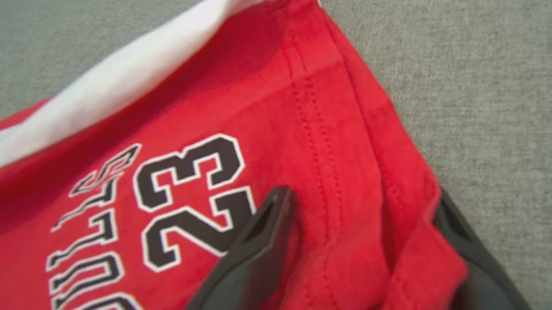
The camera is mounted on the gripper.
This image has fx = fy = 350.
Which is at less depth: the spot at [546, 218] or the shorts at [106, 232]?

Pretty sure it's the spot at [546, 218].

How far does the spot at [57, 169] lie from the point of view of this shot?

It's about 125 millimetres away.

Tell me the distance from the camera to the spot at [281, 255].

Depth: 85 millimetres.

How far is the spot at [189, 155] from me, looking through this camera?

Approximately 108 millimetres.

